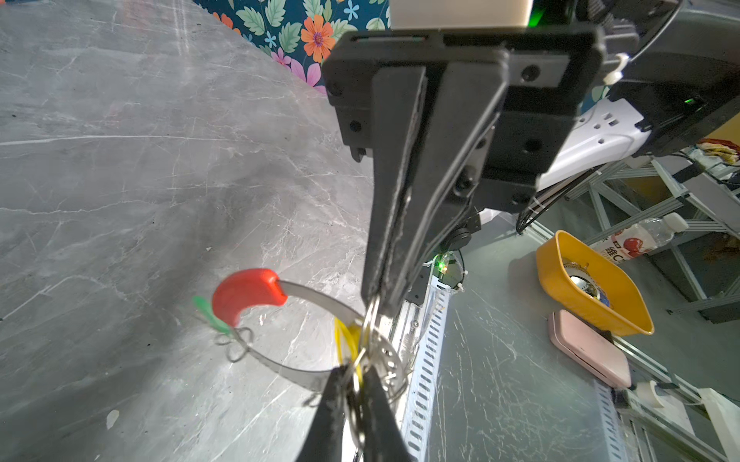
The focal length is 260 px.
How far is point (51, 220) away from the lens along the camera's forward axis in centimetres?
28.7

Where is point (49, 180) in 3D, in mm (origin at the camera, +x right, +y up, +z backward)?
(-362, 59, -305)

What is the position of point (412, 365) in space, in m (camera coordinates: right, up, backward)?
(0.082, -0.176, -0.367)

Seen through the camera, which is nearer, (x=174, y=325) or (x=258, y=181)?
(x=174, y=325)

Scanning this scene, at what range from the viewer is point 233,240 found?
359 mm

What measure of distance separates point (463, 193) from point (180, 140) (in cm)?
44.5

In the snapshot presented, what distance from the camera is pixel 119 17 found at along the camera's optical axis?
0.481 metres

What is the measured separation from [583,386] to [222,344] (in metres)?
0.617

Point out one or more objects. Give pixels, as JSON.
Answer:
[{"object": "small silver split ring", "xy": [390, 360]}, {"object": "keyring", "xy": [288, 370]}, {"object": "yellow key tag", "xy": [345, 340]}, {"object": "red sleeve", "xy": [244, 293]}, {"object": "green key tag", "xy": [208, 314]}]

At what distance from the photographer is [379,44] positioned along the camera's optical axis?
10.4 cm

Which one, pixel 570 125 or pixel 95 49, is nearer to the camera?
pixel 570 125

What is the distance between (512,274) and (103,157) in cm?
72.6

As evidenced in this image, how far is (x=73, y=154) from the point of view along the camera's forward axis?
331mm

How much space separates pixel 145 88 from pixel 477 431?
707 mm

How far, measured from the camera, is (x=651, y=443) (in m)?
0.474

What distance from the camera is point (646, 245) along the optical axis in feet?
1.980

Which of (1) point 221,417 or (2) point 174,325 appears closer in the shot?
(1) point 221,417

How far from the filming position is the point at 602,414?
463mm
